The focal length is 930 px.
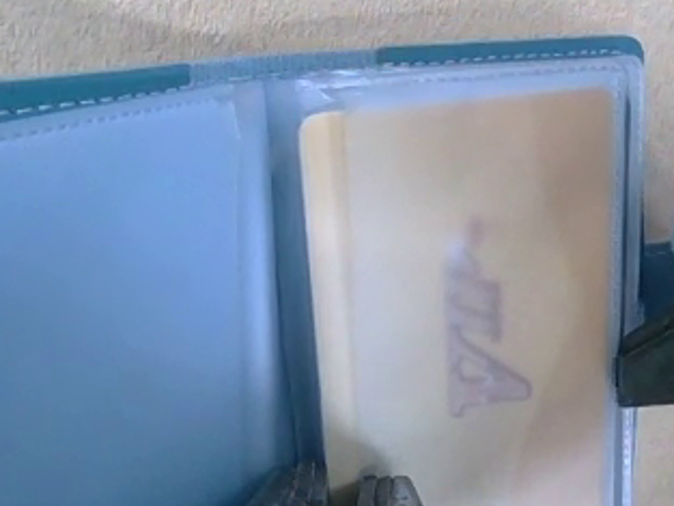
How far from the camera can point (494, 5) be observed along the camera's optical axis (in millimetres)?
164

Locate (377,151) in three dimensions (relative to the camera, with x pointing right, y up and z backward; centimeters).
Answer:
(0.6, 1.4, -13.2)

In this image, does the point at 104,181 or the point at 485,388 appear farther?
the point at 485,388

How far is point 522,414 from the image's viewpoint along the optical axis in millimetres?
154

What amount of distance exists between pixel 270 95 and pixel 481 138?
3.4cm

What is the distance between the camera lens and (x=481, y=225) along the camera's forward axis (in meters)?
0.14

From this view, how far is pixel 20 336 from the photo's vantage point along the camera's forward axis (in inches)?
3.98

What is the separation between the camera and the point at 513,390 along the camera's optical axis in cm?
15.2

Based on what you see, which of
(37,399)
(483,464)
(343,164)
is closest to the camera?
(37,399)

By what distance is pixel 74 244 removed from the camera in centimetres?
10.4

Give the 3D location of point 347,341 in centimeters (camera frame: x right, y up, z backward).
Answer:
(0.2, -1.3, -13.7)

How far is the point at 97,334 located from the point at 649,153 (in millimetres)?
126

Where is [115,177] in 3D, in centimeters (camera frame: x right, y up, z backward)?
(-2.5, 0.8, -10.6)

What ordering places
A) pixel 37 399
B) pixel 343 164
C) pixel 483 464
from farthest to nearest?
1. pixel 483 464
2. pixel 343 164
3. pixel 37 399

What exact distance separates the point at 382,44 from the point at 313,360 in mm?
54

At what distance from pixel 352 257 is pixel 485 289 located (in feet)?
0.08

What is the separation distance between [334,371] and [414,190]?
29 mm

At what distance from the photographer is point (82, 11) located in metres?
0.13

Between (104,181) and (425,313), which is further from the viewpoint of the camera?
(425,313)

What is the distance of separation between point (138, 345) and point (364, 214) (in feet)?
0.13

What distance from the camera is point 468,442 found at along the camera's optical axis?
5.90 inches

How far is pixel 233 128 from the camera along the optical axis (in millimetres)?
117

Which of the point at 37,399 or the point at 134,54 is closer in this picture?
the point at 37,399
